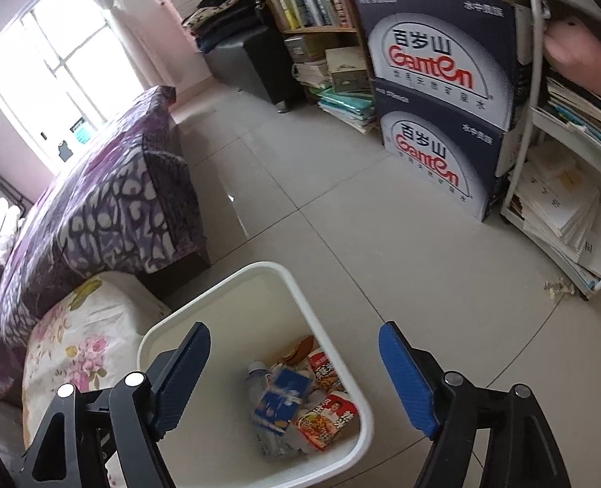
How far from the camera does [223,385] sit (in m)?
0.375

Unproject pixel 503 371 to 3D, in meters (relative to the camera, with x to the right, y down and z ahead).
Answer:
(0.368, 0.222, 0.326)

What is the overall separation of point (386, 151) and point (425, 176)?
16.5 centimetres

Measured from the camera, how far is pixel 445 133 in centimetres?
45.2

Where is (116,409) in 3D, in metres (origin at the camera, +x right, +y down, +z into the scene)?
(-0.053, 0.047, 0.051)

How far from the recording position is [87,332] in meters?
0.328

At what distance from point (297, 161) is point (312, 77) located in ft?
1.168

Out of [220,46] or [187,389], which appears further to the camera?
[220,46]

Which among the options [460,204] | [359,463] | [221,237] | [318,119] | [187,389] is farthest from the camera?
[318,119]

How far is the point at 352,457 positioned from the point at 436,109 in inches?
22.43

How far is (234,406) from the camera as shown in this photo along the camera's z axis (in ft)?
1.200

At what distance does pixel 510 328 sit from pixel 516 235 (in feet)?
0.727

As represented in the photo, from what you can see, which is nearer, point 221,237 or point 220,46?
point 221,237

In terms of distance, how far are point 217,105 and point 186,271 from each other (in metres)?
1.315

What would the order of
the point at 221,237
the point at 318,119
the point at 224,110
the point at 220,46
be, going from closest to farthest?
1. the point at 221,237
2. the point at 318,119
3. the point at 220,46
4. the point at 224,110

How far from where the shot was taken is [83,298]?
1.269 ft

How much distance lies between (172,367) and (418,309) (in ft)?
1.539

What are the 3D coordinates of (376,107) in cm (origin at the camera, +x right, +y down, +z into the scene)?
(20.4, -36.7, 62.2)

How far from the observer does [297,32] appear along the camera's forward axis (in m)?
0.705

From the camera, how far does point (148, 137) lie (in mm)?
542

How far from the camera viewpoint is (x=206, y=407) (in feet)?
1.006

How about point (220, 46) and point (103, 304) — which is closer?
point (103, 304)

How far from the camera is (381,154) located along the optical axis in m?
0.722
